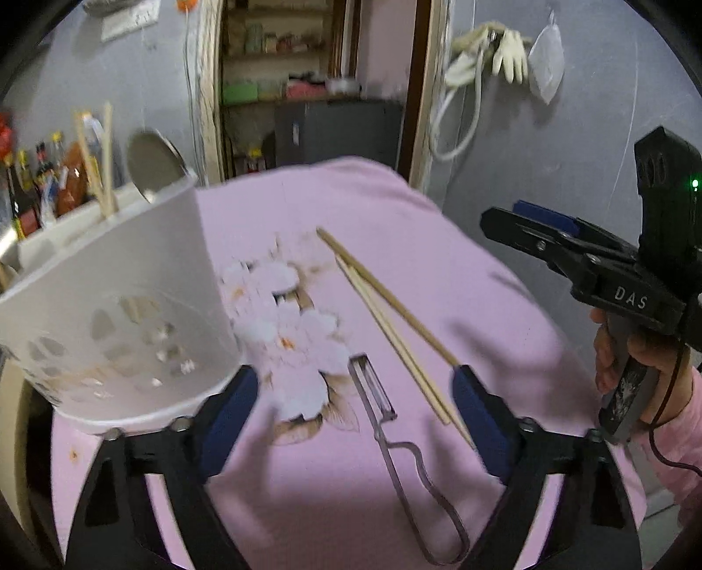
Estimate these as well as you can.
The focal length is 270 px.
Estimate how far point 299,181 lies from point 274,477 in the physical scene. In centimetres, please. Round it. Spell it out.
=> forty-one centimetres
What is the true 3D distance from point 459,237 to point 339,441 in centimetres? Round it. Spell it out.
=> twenty-eight centimetres
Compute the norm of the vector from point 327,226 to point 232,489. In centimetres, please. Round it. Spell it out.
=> twenty-eight centimetres
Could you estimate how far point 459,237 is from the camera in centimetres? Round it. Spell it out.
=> thirty-two centimetres
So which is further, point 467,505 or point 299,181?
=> point 299,181
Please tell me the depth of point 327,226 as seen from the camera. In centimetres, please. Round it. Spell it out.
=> thirty-two centimetres
